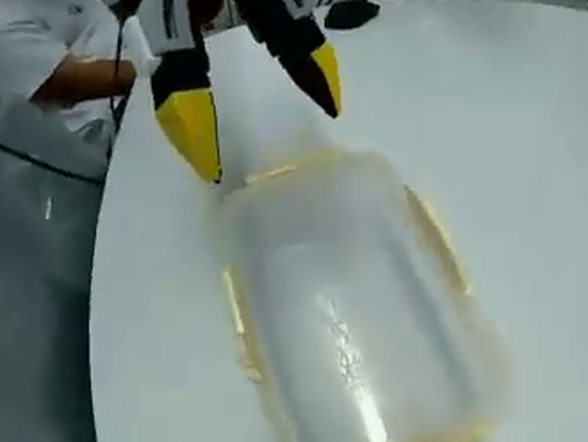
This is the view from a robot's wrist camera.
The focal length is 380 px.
Which one is more in the foreground, the container located at (x=350, y=321) or the spot at (x=457, y=432)?
1: the container located at (x=350, y=321)
2: the spot at (x=457, y=432)
2
Is the spot at (x=82, y=294) further back in the scene than the spot at (x=578, y=229)?
1: Yes
2: No
1
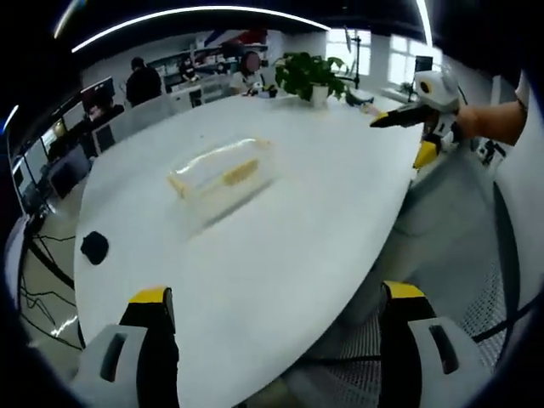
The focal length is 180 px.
Which one is more in the foreground, the spot at (x=303, y=292) or the white oval table located at (x=280, y=246)?
1: the spot at (x=303, y=292)
2: the white oval table located at (x=280, y=246)
1
Is the spot at (x=413, y=154) further back in the scene than the spot at (x=296, y=323)?
1: No
2: Yes
2
